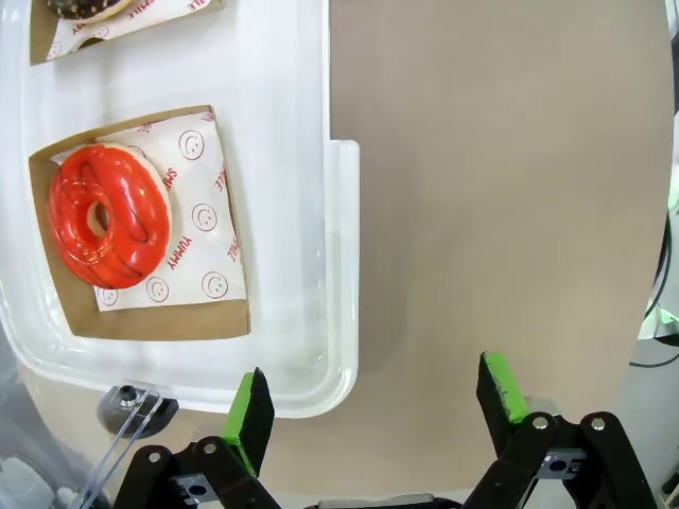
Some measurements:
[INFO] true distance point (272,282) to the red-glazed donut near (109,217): 10.8 centimetres.
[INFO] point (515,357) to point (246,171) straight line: 22.9 centimetres.
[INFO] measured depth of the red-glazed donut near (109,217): 19.5 centimetres.
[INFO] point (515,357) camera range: 26.3 centimetres.
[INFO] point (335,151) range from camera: 19.4 centimetres.
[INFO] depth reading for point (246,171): 21.9 centimetres.
